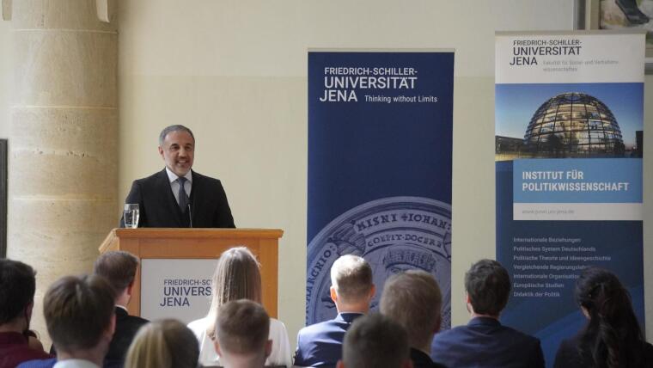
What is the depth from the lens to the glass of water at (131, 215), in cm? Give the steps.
Edge pixels: (131, 203), (131, 228)
Physical size parallel to the image plane: about 13.1 cm
Size in pixels = 228 - 203 = 25 px
Focal length: about 1660 px
Distance = focal length * physical size / size in pixels = 1660 * 13.1 / 25 = 869.8 cm
